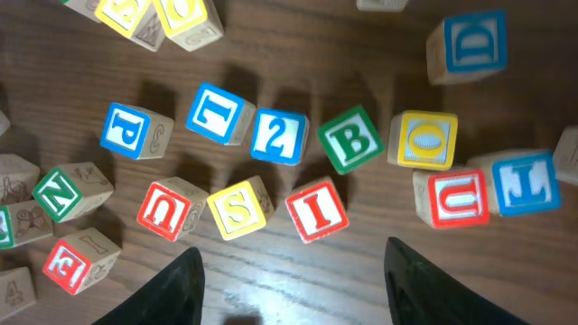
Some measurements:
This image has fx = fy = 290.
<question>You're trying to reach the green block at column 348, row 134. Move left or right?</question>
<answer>Right</answer>
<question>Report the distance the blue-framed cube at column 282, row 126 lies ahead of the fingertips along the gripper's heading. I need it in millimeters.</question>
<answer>94 millimeters</answer>
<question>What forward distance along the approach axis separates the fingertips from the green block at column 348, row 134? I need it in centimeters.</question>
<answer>8.8 centimeters</answer>
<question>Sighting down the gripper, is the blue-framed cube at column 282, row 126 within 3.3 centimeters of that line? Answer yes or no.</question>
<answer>Yes</answer>
